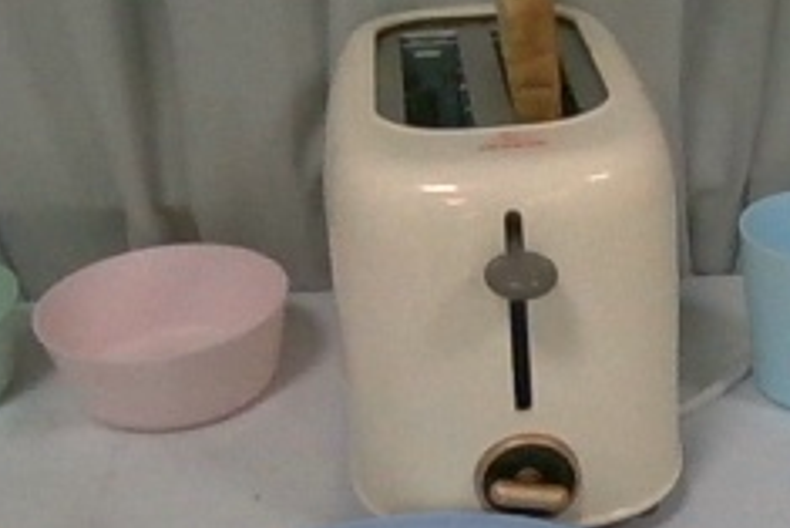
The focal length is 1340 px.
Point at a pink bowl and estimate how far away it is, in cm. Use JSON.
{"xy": [146, 378], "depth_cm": 59.3}
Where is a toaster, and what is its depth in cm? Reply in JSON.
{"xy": [505, 253], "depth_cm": 45.6}
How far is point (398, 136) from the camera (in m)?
0.48
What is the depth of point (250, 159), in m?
0.66
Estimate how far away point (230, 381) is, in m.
0.61
